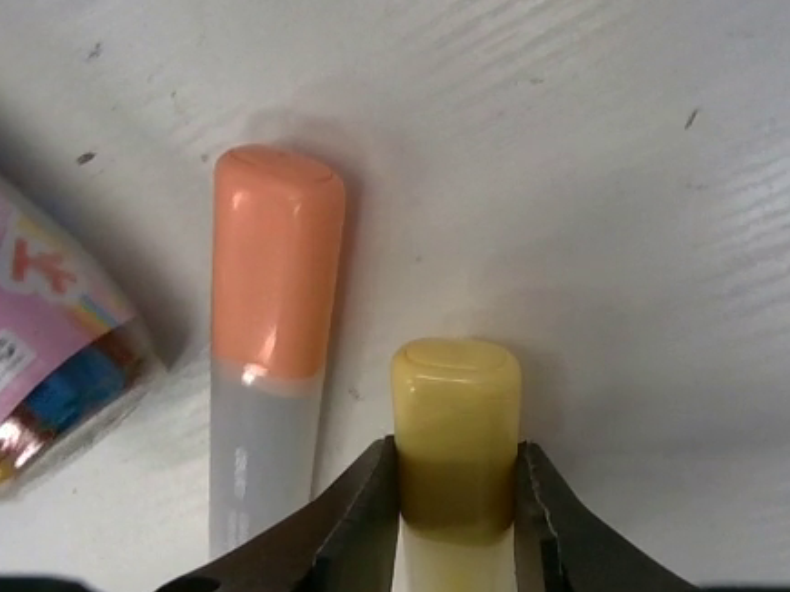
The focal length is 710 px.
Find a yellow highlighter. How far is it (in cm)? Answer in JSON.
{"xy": [454, 411], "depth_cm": 13.0}
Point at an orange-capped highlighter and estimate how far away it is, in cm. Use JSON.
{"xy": [275, 324], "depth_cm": 13.3}
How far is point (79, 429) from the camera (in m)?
0.135
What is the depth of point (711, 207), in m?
0.123
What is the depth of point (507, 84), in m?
0.121
